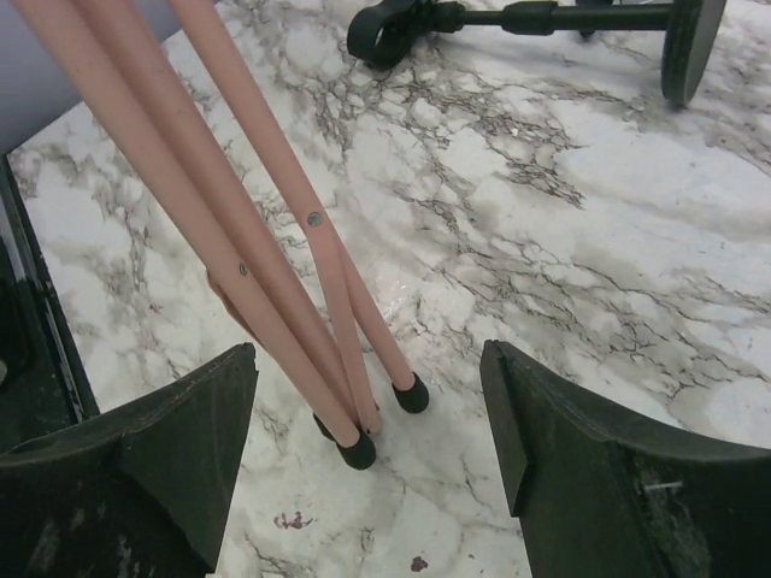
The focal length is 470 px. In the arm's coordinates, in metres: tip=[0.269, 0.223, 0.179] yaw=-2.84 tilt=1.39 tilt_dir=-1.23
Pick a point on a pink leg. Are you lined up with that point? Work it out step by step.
Pink leg: pixel (57, 23)
Going straight down, the gripper lands at: (445, 454)
Gap right in the image ~ -0.065 m
Gap up in the image ~ 0.068 m
Image right, in the arm's axes = (cos(yaw), sin(yaw)) = (cos(-2.84), sin(-2.84)) = (-0.955, -0.297)
Image up, in the arm's axes = (-sin(yaw), cos(yaw)) = (0.297, -0.955)
Move = gap right * image right + gap up * image up = -0.065 * (-0.955, -0.297) + 0.068 * (0.297, -0.955) = (0.082, -0.046) m
New position = tip + move = (0.269, 0.223) + (0.082, -0.046) = (0.351, 0.177) m
Length of the move = sqrt(0.082**2 + (-0.046)**2) = 0.094 m
Lined up (within 0.02 m)? 0.094 >= 0.02, so no
